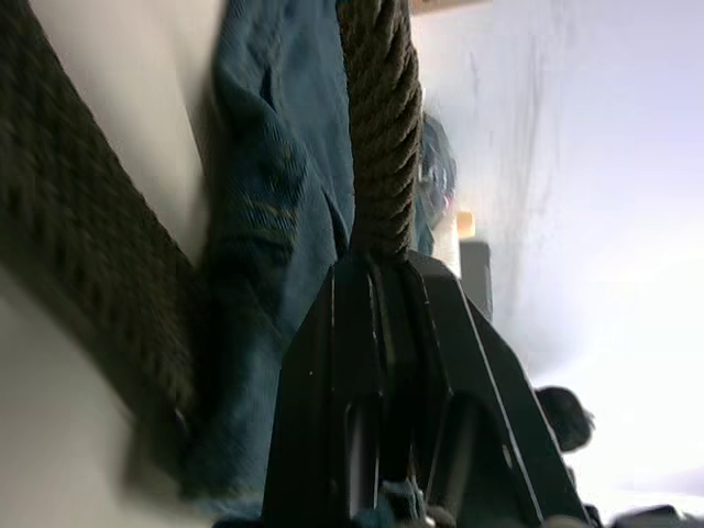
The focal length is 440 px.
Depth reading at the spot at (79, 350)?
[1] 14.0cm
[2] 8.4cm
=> 2
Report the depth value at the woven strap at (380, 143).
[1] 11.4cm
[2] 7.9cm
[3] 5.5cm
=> 2
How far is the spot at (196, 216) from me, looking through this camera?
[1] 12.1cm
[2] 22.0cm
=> 1
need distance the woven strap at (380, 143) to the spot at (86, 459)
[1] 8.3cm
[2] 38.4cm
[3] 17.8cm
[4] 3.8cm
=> 1
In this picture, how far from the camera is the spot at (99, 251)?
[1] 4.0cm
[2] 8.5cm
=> 2
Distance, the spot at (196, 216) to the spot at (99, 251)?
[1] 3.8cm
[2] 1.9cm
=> 1
